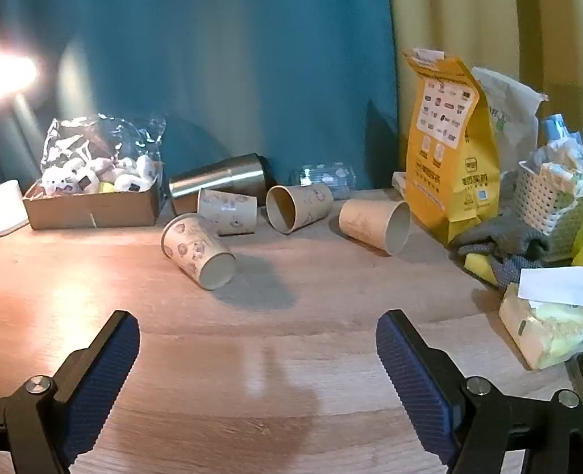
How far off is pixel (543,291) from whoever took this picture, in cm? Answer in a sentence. Relative to the camera, pixel (543,291) sits at a depth of 27.0 cm.
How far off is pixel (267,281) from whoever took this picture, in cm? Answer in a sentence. Relative to the camera, pixel (267,281) sits at a depth of 41.5 cm.
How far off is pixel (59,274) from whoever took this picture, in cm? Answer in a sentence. Relative to the camera, pixel (59,274) sits at a depth of 40.8 cm.
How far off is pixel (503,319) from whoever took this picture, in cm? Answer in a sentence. Relative to the camera, pixel (503,319) sits at a depth of 31.9 cm.
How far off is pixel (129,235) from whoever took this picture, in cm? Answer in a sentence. Relative to the camera, pixel (129,235) sits at a depth of 50.5 cm.
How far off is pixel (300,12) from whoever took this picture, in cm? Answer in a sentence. Relative to the camera, pixel (300,12) sits at a depth of 48.5 cm.
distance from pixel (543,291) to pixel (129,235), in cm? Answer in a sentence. As the crow flies, pixel (543,291) to pixel (129,235) is 55.1 cm.
